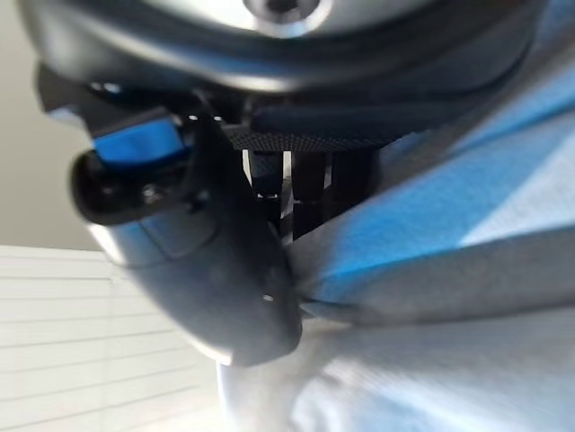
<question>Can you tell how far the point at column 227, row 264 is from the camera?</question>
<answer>about 6.9 cm</answer>
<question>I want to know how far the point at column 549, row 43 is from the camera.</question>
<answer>about 6.2 cm</answer>
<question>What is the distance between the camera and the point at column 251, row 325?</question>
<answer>about 8.0 cm</answer>
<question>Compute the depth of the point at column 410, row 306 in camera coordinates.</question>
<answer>about 7.8 cm</answer>
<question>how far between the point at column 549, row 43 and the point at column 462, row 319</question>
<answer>about 7.0 cm</answer>
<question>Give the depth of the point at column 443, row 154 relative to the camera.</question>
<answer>about 7.4 cm</answer>
